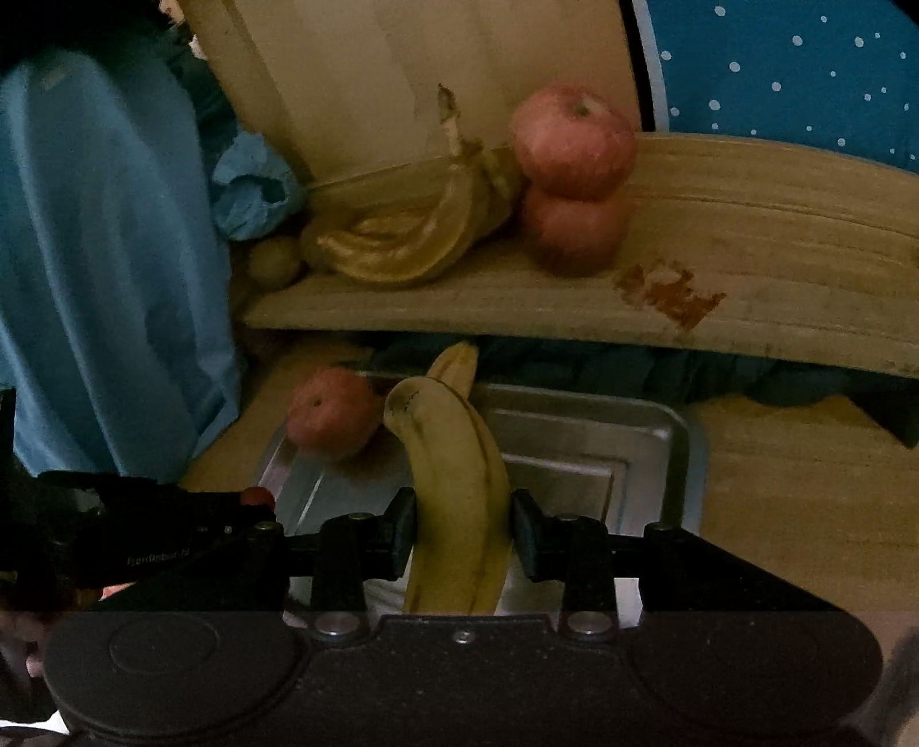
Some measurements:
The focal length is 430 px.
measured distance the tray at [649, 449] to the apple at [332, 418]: 20 centimeters.
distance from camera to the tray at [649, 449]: 24 centimeters.
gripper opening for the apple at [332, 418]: 6 centimeters.
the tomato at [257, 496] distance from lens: 24 centimeters.
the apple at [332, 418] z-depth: 27 centimeters.
